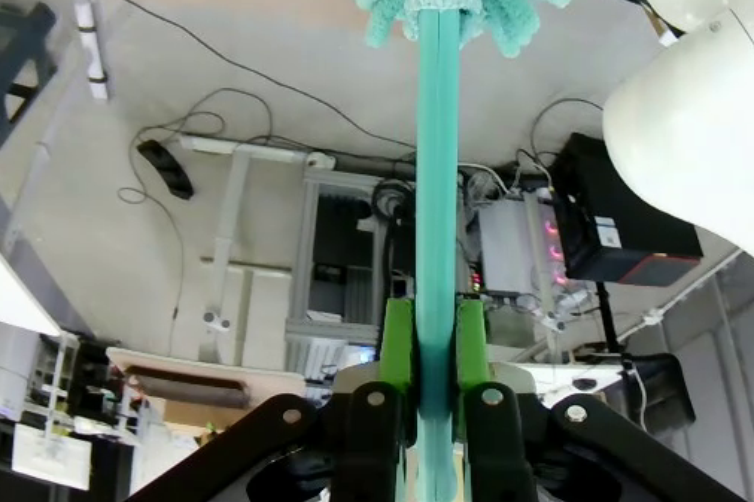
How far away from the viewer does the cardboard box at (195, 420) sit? 1620mm
